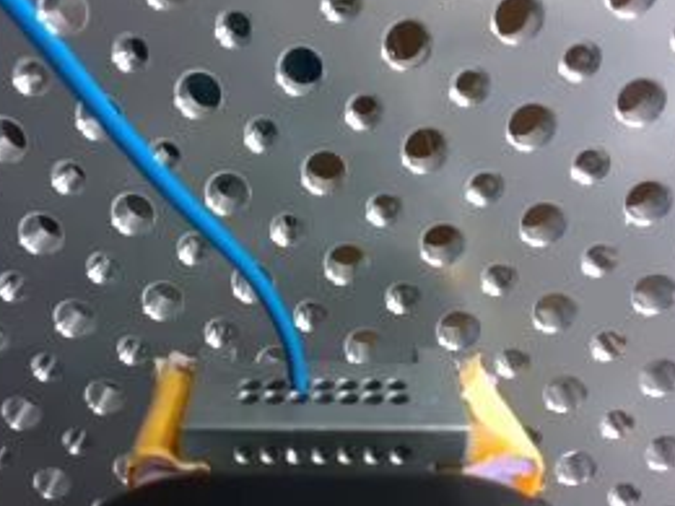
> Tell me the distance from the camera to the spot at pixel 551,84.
149 millimetres
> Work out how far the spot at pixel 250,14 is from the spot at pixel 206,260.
50 millimetres
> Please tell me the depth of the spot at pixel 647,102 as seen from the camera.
155 millimetres
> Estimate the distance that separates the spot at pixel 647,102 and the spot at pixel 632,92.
4 millimetres
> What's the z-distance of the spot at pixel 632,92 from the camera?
155 millimetres
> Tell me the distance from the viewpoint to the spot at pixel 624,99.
155 millimetres
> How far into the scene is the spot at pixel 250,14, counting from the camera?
144 millimetres
